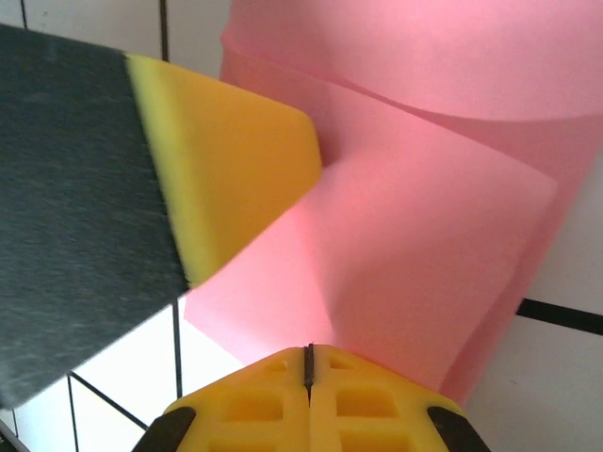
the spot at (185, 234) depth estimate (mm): 57
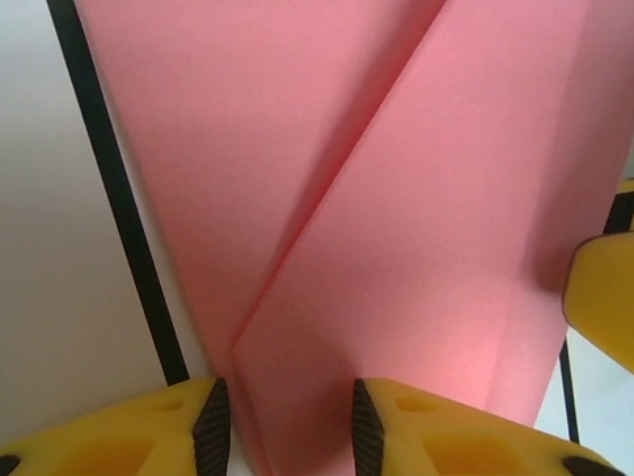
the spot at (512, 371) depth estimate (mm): 131
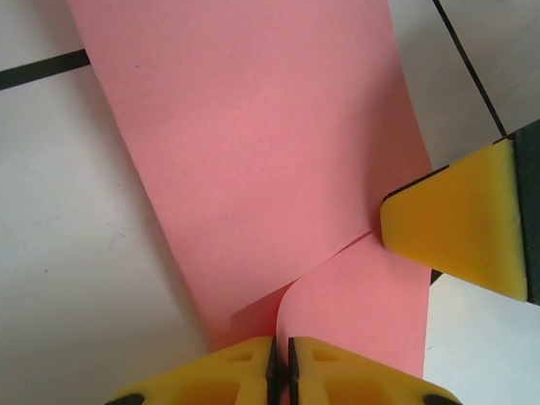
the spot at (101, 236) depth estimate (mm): 85
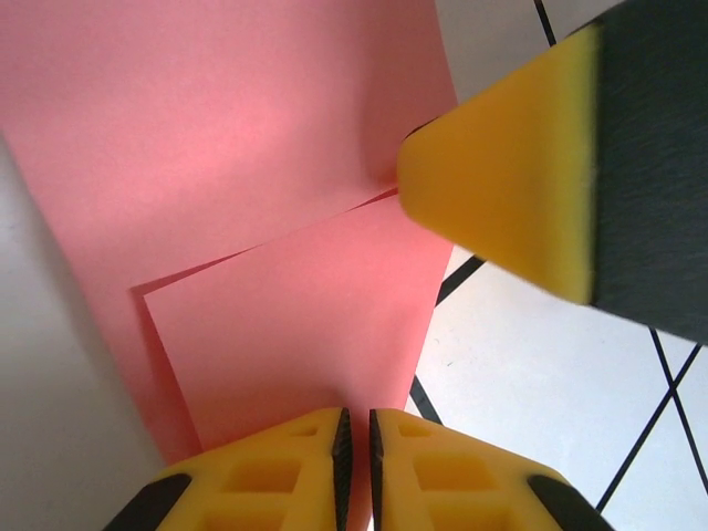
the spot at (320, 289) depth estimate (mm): 93
